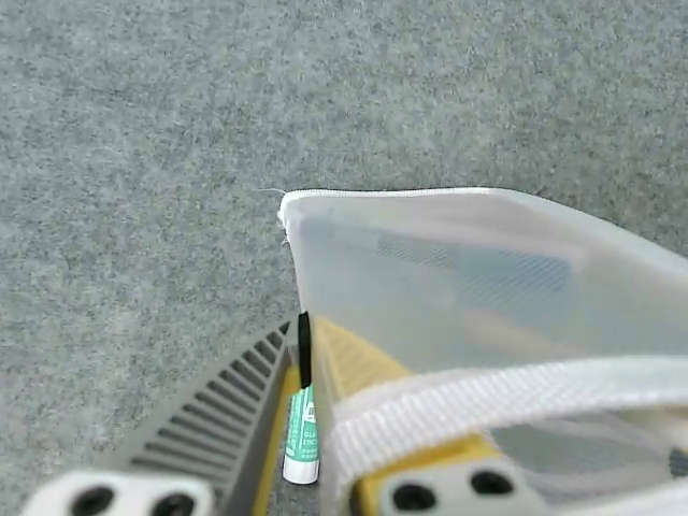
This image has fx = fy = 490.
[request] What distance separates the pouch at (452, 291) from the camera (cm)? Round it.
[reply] Somewhere near 19 cm.
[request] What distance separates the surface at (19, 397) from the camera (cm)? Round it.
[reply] Somewhere near 25 cm.
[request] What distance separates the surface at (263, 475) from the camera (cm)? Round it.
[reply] Somewhere near 7 cm.
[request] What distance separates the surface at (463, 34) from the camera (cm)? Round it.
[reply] Somewhere near 30 cm.
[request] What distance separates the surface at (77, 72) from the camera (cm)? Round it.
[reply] Somewhere near 26 cm.
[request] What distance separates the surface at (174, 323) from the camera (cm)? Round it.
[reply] Somewhere near 27 cm.
